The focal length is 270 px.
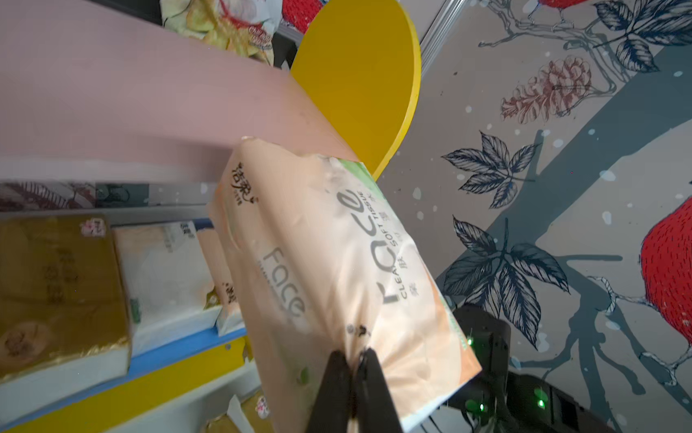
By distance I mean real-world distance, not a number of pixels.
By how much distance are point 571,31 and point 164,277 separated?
81.2 cm

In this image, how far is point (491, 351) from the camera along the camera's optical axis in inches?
12.67

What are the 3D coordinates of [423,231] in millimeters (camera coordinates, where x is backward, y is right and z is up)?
(-802, 228, -41)

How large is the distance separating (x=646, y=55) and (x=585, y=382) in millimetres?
603

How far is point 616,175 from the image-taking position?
506 millimetres

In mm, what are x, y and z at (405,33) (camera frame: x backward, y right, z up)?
(-242, 54, 156)

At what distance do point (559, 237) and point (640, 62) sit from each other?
1.078ft

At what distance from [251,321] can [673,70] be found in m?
0.737

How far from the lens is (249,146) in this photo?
13.1 centimetres

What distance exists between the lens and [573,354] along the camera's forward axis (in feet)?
1.902

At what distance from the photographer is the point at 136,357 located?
1.020 feet

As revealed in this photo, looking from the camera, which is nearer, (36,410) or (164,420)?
(36,410)

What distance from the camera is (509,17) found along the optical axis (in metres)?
0.603

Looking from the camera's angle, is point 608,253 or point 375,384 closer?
point 375,384

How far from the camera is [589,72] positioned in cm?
51.7

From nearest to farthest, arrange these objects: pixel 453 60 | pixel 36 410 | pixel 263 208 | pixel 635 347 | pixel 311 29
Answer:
pixel 263 208 → pixel 36 410 → pixel 311 29 → pixel 635 347 → pixel 453 60

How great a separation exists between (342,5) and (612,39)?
21.75 inches

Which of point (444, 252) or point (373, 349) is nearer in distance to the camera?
point (373, 349)

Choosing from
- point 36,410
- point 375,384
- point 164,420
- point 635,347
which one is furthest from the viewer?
point 635,347

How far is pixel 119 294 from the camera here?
10.98 inches

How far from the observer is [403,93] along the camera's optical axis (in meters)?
0.248

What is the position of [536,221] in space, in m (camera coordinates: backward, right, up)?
(-0.604, 0.428, -0.009)

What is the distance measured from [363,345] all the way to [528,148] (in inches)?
26.77
